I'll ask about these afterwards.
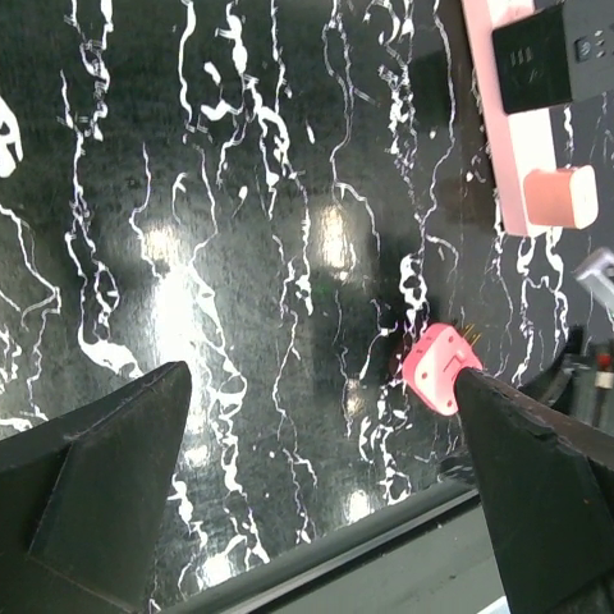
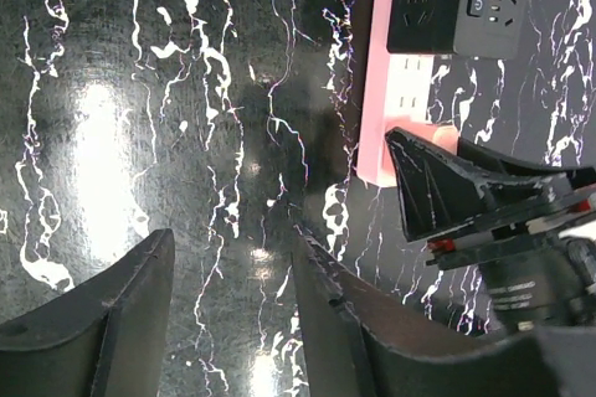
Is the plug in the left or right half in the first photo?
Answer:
right
